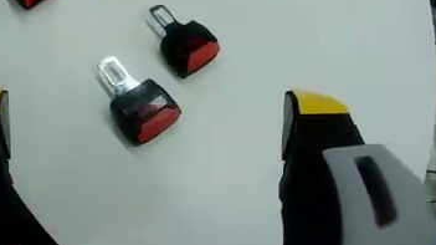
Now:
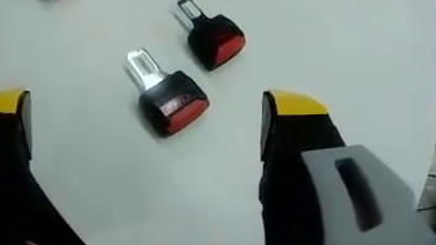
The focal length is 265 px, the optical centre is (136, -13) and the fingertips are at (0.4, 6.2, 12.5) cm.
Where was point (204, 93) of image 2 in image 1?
[174, 102]
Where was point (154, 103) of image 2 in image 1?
[125, 112]
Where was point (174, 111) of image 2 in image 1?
[145, 119]
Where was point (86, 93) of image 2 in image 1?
[59, 102]
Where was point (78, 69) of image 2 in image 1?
[52, 78]
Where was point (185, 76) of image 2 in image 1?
[155, 84]
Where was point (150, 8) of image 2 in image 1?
[123, 16]
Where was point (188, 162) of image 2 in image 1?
[161, 169]
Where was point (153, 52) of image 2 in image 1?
[124, 60]
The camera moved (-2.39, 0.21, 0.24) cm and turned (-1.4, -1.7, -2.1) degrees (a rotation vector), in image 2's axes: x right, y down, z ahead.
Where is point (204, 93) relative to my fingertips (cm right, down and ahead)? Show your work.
In image 1: (174, 102)
Lens distortion: too large to triangulate
Depth ≈ 22.3 cm
Right of the camera ≈ 6.2 cm
Down from the camera ≈ 9.8 cm
From the fingertips = (right, down, depth) - fingertips = (6.2, 9.8, 22.3) - (0.4, 6.2, 12.5) = (5.8, 3.6, 9.8) cm
If I closed now, would that point be between the fingertips? no
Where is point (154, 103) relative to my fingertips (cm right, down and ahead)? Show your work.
In image 1: (125, 112)
Lens distortion: too large to triangulate
Depth ≈ 21.2 cm
Right of the camera ≈ 1.6 cm
Down from the camera ≈ 10.0 cm
From the fingertips = (right, down, depth) - fingertips = (1.6, 10.0, 21.2) - (0.4, 6.2, 12.5) = (1.2, 3.8, 8.7) cm
If I closed now, would that point be between the fingertips? no
